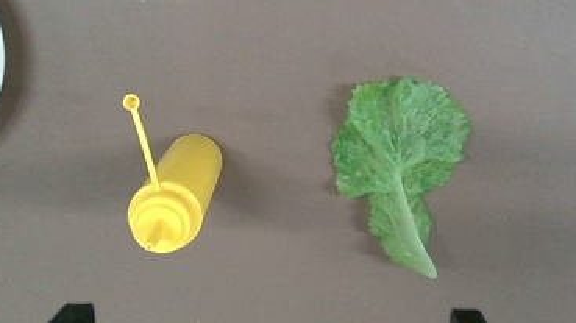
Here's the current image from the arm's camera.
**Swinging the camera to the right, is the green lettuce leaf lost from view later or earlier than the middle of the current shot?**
later

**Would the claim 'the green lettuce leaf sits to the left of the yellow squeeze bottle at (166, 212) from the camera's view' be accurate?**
no

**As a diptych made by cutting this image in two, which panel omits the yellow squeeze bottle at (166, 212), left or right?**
right

